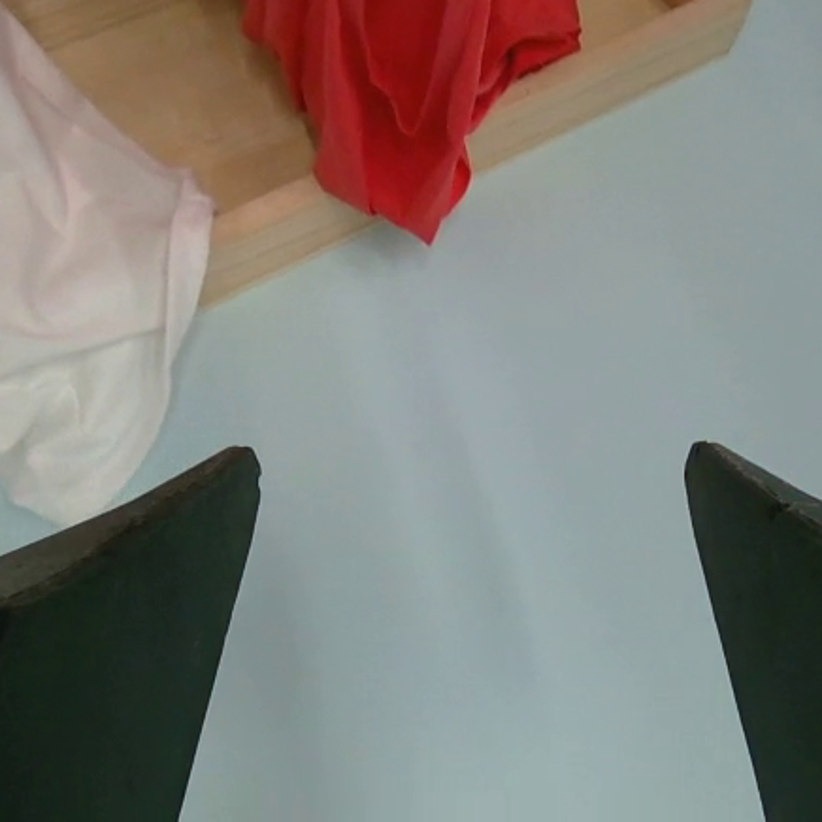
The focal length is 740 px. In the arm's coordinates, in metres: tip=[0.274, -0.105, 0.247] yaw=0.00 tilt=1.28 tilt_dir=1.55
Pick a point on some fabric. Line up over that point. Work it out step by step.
Fabric: at (40, 251)
Going straight down, the gripper lands at: (448, 596)
Offset right in the picture ≈ -0.209 m
Offset up in the picture ≈ 0.161 m
Picture right, in the arm's axes = (cos(yaw), sin(yaw)) = (cos(0.00), sin(0.00)) = (1.000, 0.000)
Picture up, in the arm's axes = (-sin(yaw), cos(yaw)) = (0.000, 1.000)
Move = offset right · picture right + offset up · picture up = -0.209 · (1.000, 0.000) + 0.161 · (0.000, 1.000) = (-0.209, 0.161) m
Goal = tip + move = (0.274, -0.105) + (-0.209, 0.161) = (0.065, 0.056) m
Length of the move = √((-0.209)² + 0.161²) = 0.264 m
Lined up before moving (within 0.02 m)? 0.264 ≥ 0.02, so no
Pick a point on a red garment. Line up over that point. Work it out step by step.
Red garment: at (394, 38)
Going straight down, the gripper lands at: (448, 596)
Offset right in the picture ≈ -0.028 m
Offset up in the picture ≈ 0.216 m
Picture right, in the arm's axes = (cos(yaw), sin(yaw)) = (cos(0.00), sin(0.00)) = (1.000, 0.000)
Picture up, in the arm's axes = (-sin(yaw), cos(yaw)) = (0.000, 1.000)
Move = offset right · picture right + offset up · picture up = -0.028 · (1.000, 0.000) + 0.216 · (0.000, 1.000) = (-0.028, 0.216) m
Goal = tip + move = (0.274, -0.105) + (-0.028, 0.216) = (0.246, 0.111) m
Length of the move = √((-0.028)² + 0.216²) = 0.218 m
Lined up before moving (within 0.02 m)? 0.218 ≥ 0.02, so no
